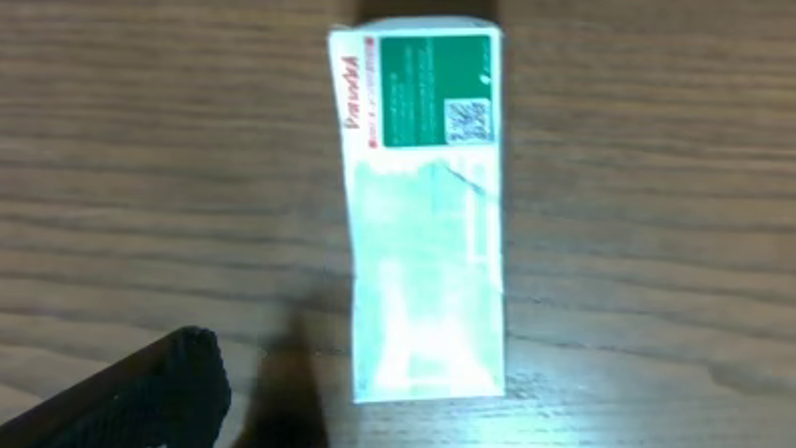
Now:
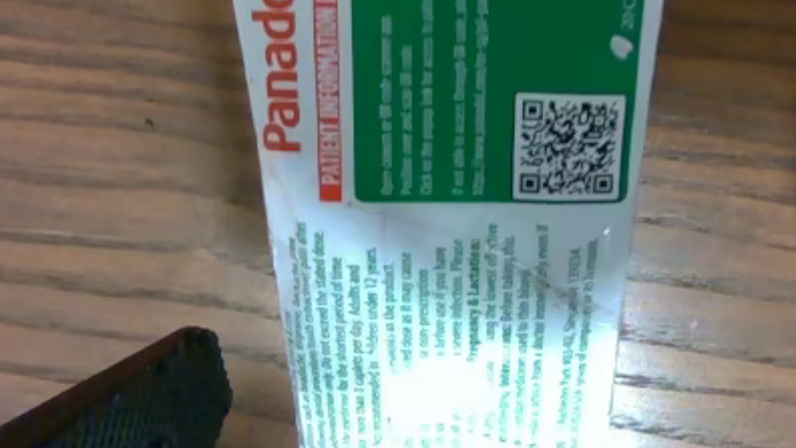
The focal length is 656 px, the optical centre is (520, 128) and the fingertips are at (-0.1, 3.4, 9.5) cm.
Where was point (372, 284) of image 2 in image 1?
[390, 184]
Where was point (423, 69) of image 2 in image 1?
[408, 93]
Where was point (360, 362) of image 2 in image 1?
[386, 222]
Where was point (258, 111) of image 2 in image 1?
[342, 113]
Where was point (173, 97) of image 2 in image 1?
[285, 130]
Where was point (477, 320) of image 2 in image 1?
[435, 199]
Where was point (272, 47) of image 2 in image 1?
[349, 87]
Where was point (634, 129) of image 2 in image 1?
[493, 112]
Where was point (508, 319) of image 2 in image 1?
[449, 198]
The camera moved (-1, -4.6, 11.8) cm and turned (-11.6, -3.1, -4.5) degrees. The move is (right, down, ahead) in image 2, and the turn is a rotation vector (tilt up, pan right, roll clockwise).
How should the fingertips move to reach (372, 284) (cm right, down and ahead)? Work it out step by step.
In image 1: (390, 184)
Lens distortion: small
Corrected for the turn = (390, 184) rotated by (11.6, 3.1, 4.5) degrees = (427, 42)
Shift in y = 42 − 284 = -242 px
Pixels from centre = 42 − 128 = -86 px
Depth = (focal length × move down − pixels from centre × move ahead) ÷ shift = (656 × (-4.6) − (-86) × 11.8) ÷ (-242) = (-3017.6 − (-1014.8)) ÷ (-242) = -2002.8 ÷ (-242) = 8.3 cm
Right of the camera = (x − centre x) × depth ÷ focal length = (372 − 520) × 8.3 ÷ 656 = -1.9 cm
Down from the camera = (y − centre y) × depth ÷ focal length = (284 − 128) × 8.3 ÷ 656 = 2.0 cm
Offset = (right, down, depth) − fingertips = (-1.9, 2.0, 8.3) − (-0.1, 3.4, 9.5) = (-1.8, -1.4, -1.2) cm
Would closing now pinch that exact spot? maybe
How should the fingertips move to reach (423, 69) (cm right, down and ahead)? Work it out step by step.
In image 1: (408, 93)
Lens distortion: small
Corrected for the turn = (408, 93) rotated by (11.6, 3.1, 4.5) degrees = (450, -50)
Shift in y = -50 − 69 = -119 px
Pixels from centre = -50 − 128 = -178 px
Depth = (focal length × move down − pixels from centre × move ahead) ÷ shift = (656 × (-4.6) − (-178) × 11.8) ÷ (-119) = (-3017.6 − (-2100.4)) ÷ (-119) = -917.2 ÷ (-119) = 7.7 cm
Right of the camera = (x − centre x) × depth ÷ focal length = (423 − 520) × 7.7 ÷ 656 = -1.1 cm
Down from the camera = (y − centre y) × depth ÷ focal length = (69 − 128) × 7.7 ÷ 656 = -0.7 cm
Offset = (right, down, depth) − fingertips = (-1.1, -0.7, 7.7) − (-0.1, 3.4, 9.5) = (-1.0, -4.1, -1.8) cm
Would closing now pinch that exact spot? no
